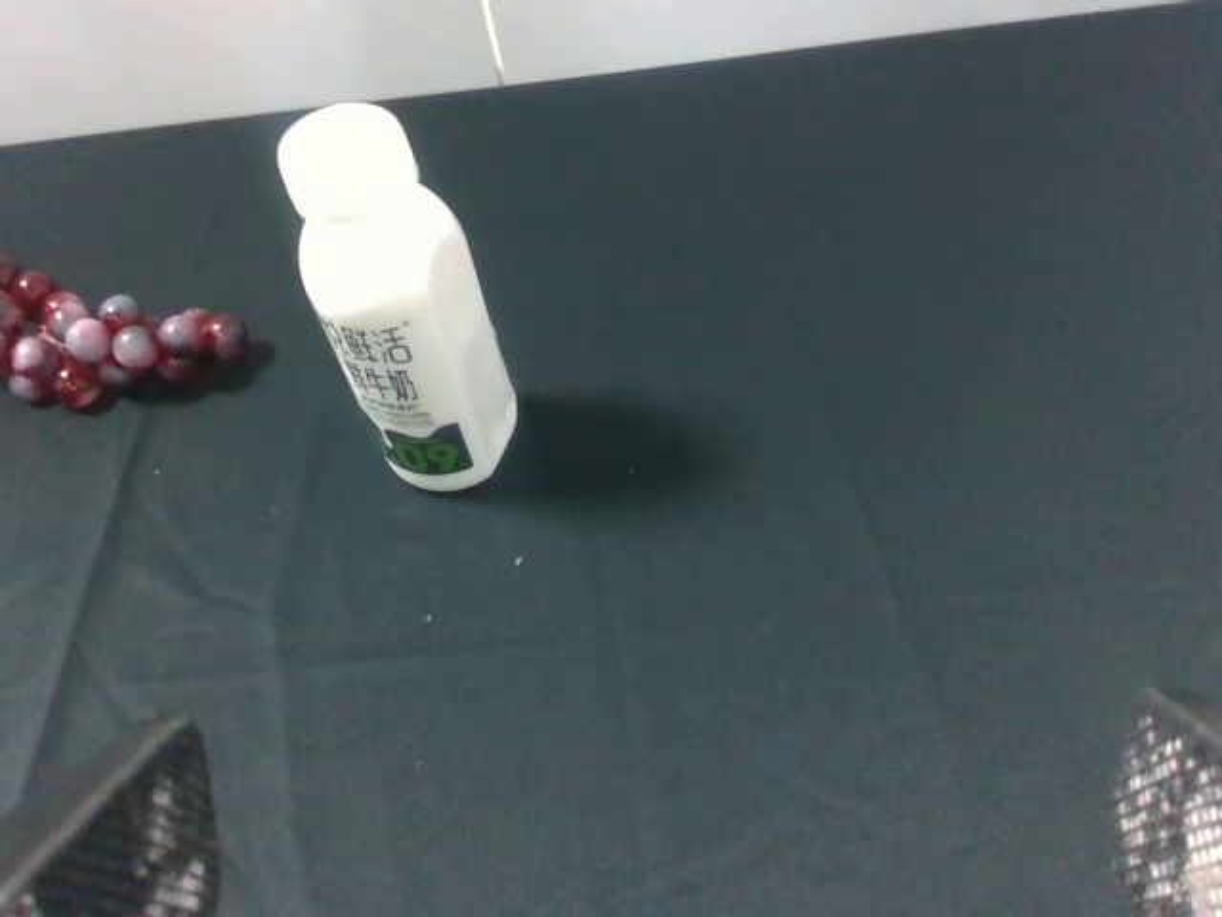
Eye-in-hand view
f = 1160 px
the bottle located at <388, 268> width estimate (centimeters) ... 5.6
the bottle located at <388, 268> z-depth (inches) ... 15.0
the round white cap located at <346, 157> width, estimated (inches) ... 1.6
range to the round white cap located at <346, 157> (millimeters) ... 372
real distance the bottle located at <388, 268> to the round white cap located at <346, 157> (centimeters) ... 3.7
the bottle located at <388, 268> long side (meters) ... 0.154
